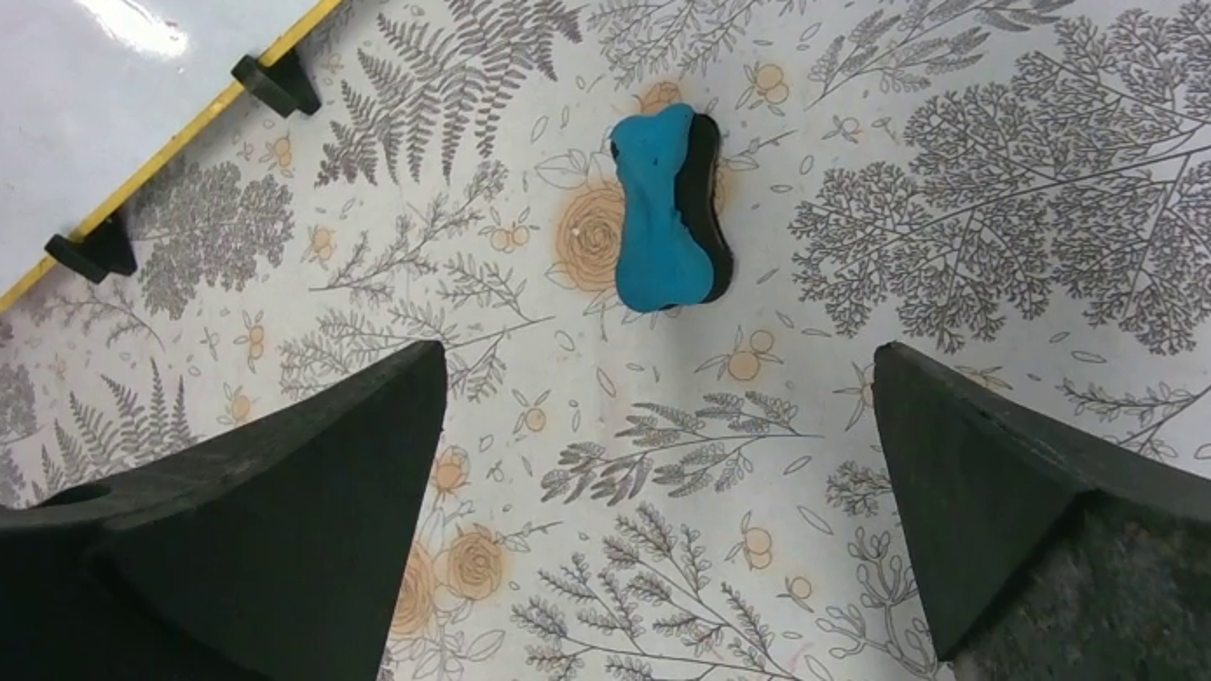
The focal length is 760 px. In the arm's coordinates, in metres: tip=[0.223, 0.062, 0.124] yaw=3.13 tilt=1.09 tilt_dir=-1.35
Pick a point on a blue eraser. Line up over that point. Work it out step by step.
Blue eraser: pixel (665, 208)
Where the gripper would land: (809, 372)
Error right in the image ≈ -0.044 m
Error up in the image ≈ 0.057 m
Image right, in the arm's axes = (cos(yaw), sin(yaw)) = (cos(3.13), sin(3.13)) = (-1.000, 0.012)
Image up, in the arm's axes = (-sin(yaw), cos(yaw)) = (-0.012, -1.000)
Move = error right × image right + error up × image up = -0.044 × (-1.000, 0.012) + 0.057 × (-0.012, -1.000) = (0.043, -0.058) m
Goal = tip + move = (0.223, 0.062) + (0.043, -0.058) = (0.266, 0.004) m
Distance to move = √(0.043² + (-0.058)²) = 0.072 m
Lined up before moving (within 0.02 m)? 0.072 ≥ 0.02, so no
